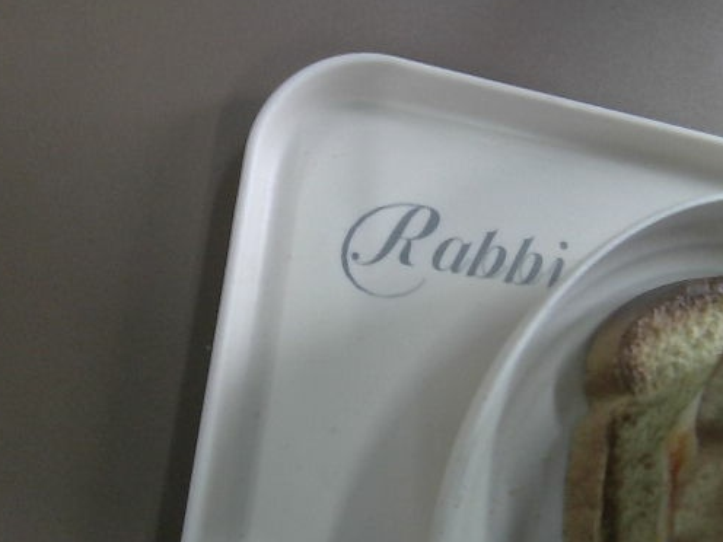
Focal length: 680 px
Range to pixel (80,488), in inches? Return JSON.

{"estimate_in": 6.3}

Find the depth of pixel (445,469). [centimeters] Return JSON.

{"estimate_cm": 18.2}

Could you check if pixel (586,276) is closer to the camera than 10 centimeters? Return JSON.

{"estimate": false}

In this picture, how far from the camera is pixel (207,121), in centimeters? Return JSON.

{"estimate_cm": 18.2}

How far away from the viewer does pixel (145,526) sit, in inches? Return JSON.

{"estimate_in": 6.4}

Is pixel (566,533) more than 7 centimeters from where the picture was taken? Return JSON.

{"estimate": true}

